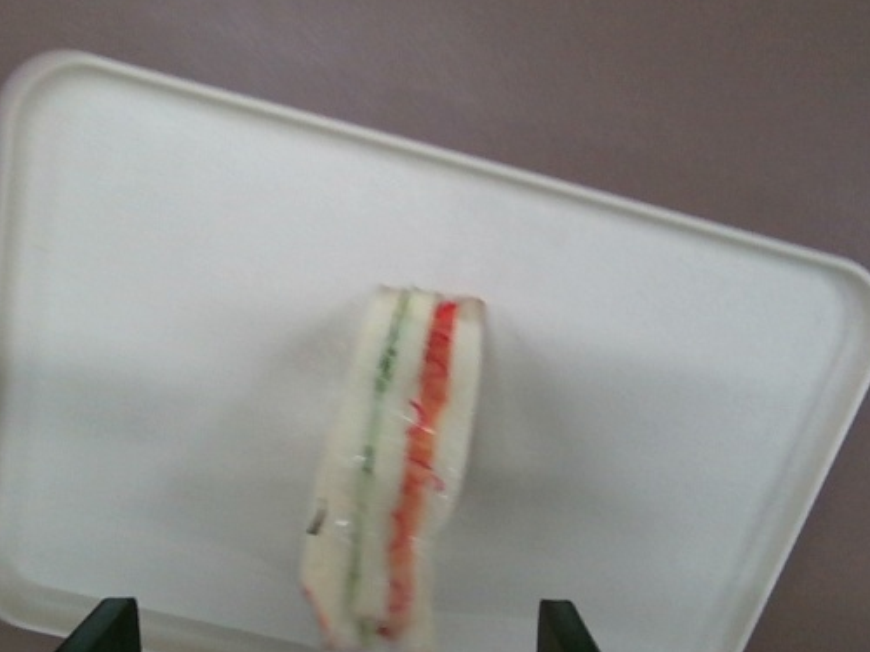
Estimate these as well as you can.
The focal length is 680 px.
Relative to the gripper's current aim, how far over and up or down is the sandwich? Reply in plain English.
Needs 0.6 in to the right and 0.3 in up to point at the sandwich.

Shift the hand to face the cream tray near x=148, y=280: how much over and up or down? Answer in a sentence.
Move 3.7 in to the left and 3.1 in up to align with the cream tray.

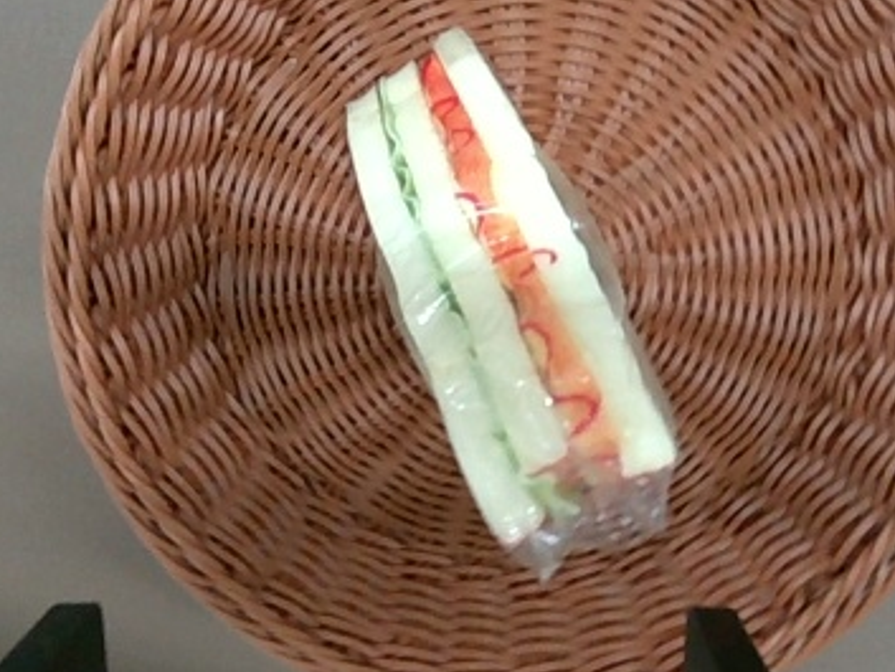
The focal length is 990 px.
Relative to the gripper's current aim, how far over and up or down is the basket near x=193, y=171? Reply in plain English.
Needs 3.1 in to the left and 2.7 in up to point at the basket.

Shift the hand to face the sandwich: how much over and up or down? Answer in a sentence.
Move 0.8 in to the right and 1.5 in up to align with the sandwich.

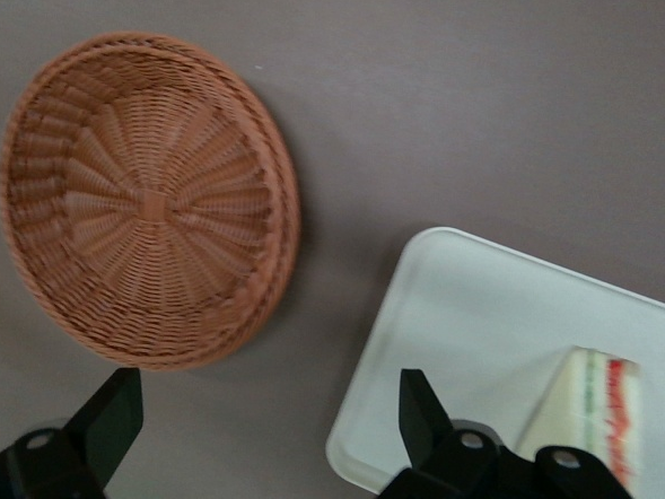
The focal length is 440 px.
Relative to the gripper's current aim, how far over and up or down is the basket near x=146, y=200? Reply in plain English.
Needs 5.5 in to the left and 1.6 in up to point at the basket.

